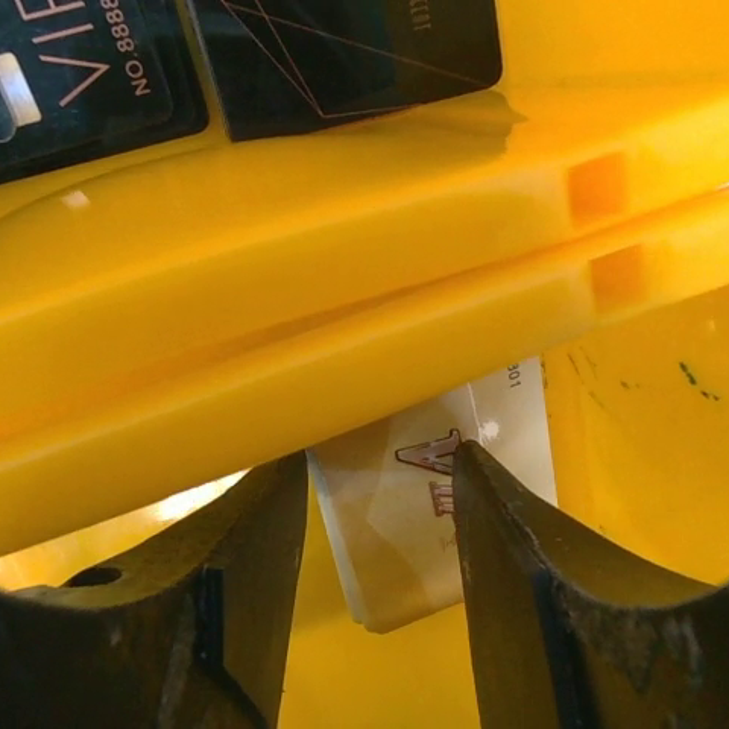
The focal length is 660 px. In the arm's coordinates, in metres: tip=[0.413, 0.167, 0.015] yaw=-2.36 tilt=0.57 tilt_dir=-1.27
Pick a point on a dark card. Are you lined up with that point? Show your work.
Dark card: at (324, 64)
Where the gripper would land: (377, 452)
Offset right in the image ~ -0.009 m
Offset up in the image ~ 0.081 m
Image right, in the arm's axes = (cos(yaw), sin(yaw)) = (cos(-2.36), sin(-2.36)) = (-0.710, -0.704)
Image up, in the arm's axes = (-sin(yaw), cos(yaw)) = (0.704, -0.710)
Move = offset right * image right + offset up * image up = -0.009 * (-0.710, -0.704) + 0.081 * (0.704, -0.710) = (0.063, -0.051) m
Target = tip + move = (0.413, 0.167) + (0.063, -0.051) = (0.476, 0.116) m
Distance to move = sqrt(0.063**2 + (-0.051)**2) = 0.081 m
Lined up (within 0.02 m)? 0.081 >= 0.02, so no
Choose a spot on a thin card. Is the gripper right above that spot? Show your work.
Thin card: at (73, 49)
Where the gripper would land: (377, 452)
Offset right in the image ~ -0.051 m
Offset up in the image ~ 0.083 m
Image right, in the arm's axes = (cos(yaw), sin(yaw)) = (cos(-2.36), sin(-2.36)) = (-0.710, -0.704)
Image up, in the arm's axes = (-sin(yaw), cos(yaw)) = (0.704, -0.710)
Move = offset right * image right + offset up * image up = -0.051 * (-0.710, -0.704) + 0.083 * (0.704, -0.710) = (0.095, -0.023) m
Target = tip + move = (0.413, 0.167) + (0.095, -0.023) = (0.508, 0.144) m
Distance to move = sqrt(0.095**2 + (-0.023)**2) = 0.098 m
Lined up (within 0.02 m)? 0.098 >= 0.02, so no
